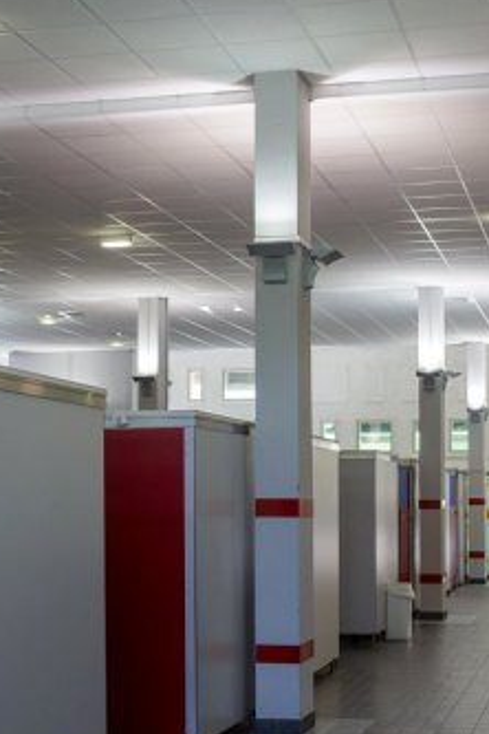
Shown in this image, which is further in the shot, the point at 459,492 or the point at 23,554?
the point at 459,492

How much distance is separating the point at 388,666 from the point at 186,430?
519 centimetres

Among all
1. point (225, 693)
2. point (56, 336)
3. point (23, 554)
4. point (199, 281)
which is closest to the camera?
point (23, 554)

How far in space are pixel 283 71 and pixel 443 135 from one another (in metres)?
1.96

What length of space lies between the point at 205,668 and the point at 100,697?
205 cm

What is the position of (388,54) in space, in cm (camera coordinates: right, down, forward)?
(90, -194, 885)

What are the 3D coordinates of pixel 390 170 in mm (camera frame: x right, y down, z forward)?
(1216, -1621, 11750)

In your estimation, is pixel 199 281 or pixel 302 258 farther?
pixel 199 281

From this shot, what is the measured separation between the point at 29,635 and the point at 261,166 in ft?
14.9

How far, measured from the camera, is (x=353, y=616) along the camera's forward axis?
1429cm

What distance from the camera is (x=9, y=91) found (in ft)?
31.8

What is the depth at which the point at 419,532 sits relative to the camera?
17362 millimetres

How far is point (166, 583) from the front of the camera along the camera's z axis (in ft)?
25.8

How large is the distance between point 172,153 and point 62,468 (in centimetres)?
585

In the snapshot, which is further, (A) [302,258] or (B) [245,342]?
(B) [245,342]

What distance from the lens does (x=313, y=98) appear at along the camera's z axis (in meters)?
9.62

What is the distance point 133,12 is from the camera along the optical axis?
804 cm

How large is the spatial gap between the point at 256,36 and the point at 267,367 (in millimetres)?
2012

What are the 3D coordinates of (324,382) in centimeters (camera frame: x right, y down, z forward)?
(177, 35, 3084)

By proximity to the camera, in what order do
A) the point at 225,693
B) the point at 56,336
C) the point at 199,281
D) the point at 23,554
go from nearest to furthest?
the point at 23,554 → the point at 225,693 → the point at 199,281 → the point at 56,336

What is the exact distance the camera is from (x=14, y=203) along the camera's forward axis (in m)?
13.2

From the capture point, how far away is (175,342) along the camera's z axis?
1024 inches

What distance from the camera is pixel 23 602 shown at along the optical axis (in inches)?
207
